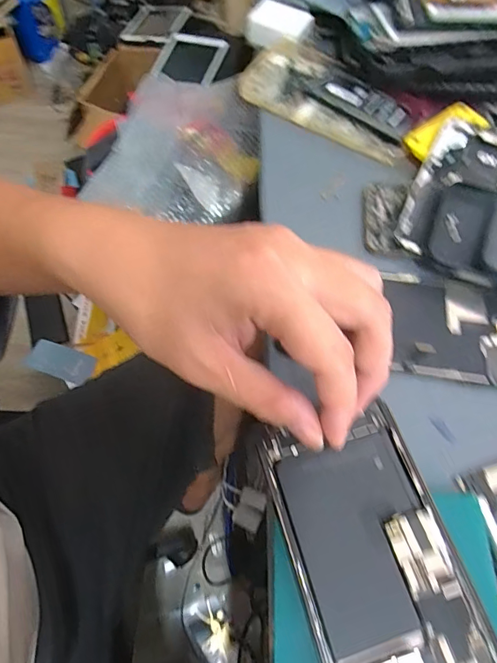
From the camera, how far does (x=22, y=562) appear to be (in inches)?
14.42

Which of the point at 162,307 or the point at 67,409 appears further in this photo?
the point at 67,409

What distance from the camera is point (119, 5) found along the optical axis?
1.49 meters

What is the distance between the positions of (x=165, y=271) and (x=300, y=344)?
0.07 m

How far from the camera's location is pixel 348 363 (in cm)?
18.0

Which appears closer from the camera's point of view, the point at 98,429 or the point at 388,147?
the point at 388,147

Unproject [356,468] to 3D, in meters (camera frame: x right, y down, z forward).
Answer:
(0.056, 0.072, 0.220)

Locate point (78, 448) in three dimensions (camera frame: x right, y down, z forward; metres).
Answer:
(-0.180, 0.124, 0.447)

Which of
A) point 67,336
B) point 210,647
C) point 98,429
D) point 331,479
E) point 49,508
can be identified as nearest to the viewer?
point 331,479

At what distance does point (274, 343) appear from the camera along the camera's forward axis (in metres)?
0.27

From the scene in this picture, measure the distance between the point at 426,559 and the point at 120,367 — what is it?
401mm

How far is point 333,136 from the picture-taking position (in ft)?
1.19

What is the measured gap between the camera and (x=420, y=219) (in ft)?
1.02

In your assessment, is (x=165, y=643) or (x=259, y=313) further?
(x=165, y=643)

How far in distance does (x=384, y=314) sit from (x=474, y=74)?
0.30 metres

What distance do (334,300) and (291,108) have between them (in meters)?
0.26

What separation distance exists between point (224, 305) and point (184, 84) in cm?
88.8

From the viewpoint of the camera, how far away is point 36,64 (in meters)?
1.50

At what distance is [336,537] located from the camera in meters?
0.21

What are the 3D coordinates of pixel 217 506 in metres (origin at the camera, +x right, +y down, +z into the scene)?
(-0.065, 0.367, 0.879)

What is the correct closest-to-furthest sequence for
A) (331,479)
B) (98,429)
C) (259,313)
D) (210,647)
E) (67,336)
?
(259,313)
(331,479)
(98,429)
(210,647)
(67,336)

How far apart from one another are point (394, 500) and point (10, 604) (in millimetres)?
294

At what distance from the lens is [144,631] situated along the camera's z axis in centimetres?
80.8
